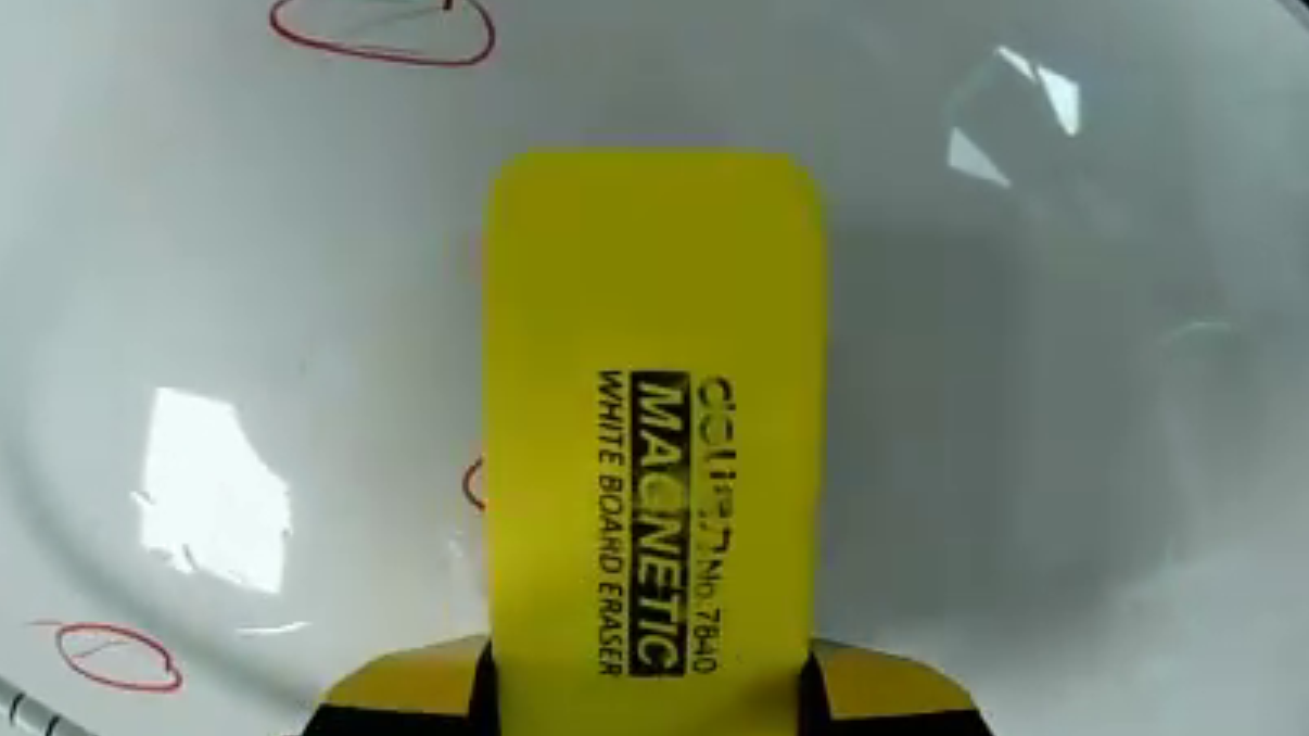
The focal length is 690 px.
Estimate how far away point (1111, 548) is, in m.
0.14
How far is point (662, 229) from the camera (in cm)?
8.7
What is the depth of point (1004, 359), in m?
0.14
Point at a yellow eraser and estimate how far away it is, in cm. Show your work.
Pixel: (656, 278)
Edges: (493, 491), (815, 491)
Span in pixels = 815 - 493 = 322 px
Physical span ≈ 4.2 cm
Depth = focal length * physical span / span in pixels = 690 * 4.2 / 322 = 9.0 cm
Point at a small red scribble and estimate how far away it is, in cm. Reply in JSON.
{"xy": [105, 652], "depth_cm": 11.7}
